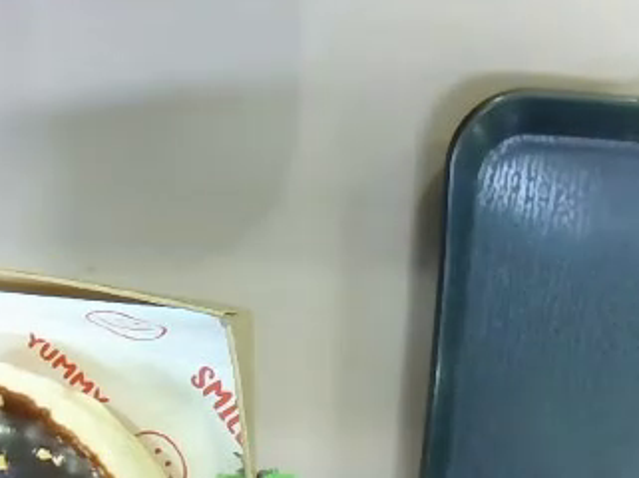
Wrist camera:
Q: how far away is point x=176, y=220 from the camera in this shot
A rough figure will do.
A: Looks like 0.30 metres.
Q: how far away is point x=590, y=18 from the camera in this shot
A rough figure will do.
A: Looks like 0.28 metres.
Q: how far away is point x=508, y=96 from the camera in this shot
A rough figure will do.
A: Looks like 0.26 metres.
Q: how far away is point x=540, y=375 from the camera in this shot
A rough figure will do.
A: Looks like 0.32 metres.
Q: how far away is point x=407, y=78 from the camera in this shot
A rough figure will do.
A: Looks like 0.28 metres.
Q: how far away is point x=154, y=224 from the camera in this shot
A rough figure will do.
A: Looks like 0.30 metres.
